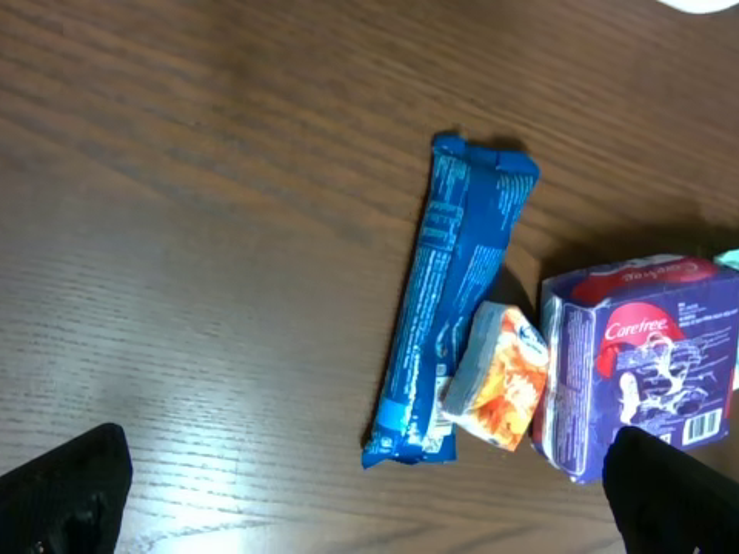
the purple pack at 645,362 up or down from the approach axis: Down
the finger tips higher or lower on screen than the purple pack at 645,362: Lower
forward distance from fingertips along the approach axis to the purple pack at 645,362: 16.5 centimeters
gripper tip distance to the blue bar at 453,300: 19.3 centimeters
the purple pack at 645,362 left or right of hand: Right
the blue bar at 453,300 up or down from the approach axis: Down
